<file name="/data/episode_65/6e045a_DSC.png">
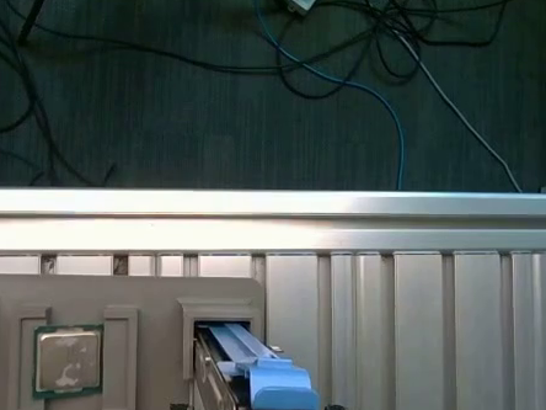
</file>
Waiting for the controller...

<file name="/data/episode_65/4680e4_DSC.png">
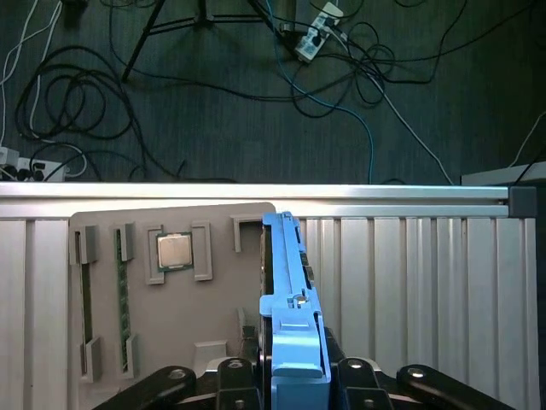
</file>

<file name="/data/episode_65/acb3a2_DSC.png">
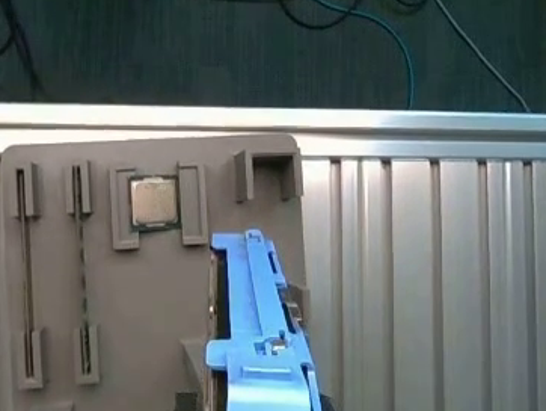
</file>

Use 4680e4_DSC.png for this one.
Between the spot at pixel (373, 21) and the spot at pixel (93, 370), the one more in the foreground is the spot at pixel (93, 370).
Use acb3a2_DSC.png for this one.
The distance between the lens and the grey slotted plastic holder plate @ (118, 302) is 15.9 in.
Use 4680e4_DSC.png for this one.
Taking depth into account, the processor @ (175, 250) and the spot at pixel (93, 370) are 5.2 in apart.
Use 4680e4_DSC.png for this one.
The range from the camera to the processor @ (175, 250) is 13.3 in.
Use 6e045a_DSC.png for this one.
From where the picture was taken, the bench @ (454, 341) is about 12.1 in away.
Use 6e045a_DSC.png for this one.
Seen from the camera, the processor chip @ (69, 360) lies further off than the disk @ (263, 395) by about 4.6 in.
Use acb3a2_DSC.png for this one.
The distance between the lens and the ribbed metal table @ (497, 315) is 19.0 in.
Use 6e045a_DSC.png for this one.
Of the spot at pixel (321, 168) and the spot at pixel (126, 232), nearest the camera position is the spot at pixel (126, 232).
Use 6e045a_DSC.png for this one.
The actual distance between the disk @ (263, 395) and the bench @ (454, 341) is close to 8.6 in.
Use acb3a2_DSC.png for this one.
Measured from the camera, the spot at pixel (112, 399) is 15.8 in away.
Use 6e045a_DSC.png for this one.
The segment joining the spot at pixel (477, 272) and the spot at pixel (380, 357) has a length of 3.3 in.
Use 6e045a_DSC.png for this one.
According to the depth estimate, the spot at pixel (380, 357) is 11.7 in from the camera.
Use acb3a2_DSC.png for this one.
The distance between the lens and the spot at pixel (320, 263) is 17.7 in.
